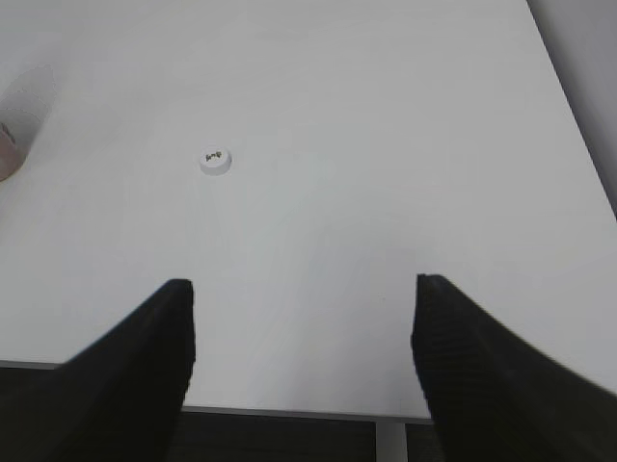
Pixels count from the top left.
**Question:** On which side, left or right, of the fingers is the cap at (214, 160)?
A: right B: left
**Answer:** B: left

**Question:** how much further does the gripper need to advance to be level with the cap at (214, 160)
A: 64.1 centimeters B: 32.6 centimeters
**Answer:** B: 32.6 centimeters

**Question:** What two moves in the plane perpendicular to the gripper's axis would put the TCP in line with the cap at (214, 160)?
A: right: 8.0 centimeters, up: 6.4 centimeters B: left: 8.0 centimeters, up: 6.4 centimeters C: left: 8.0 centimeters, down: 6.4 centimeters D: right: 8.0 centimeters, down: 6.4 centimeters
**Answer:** C: left: 8.0 centimeters, down: 6.4 centimeters

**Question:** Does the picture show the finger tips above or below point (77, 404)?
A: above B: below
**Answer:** A: above

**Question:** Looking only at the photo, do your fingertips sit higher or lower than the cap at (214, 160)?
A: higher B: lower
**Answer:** B: lower

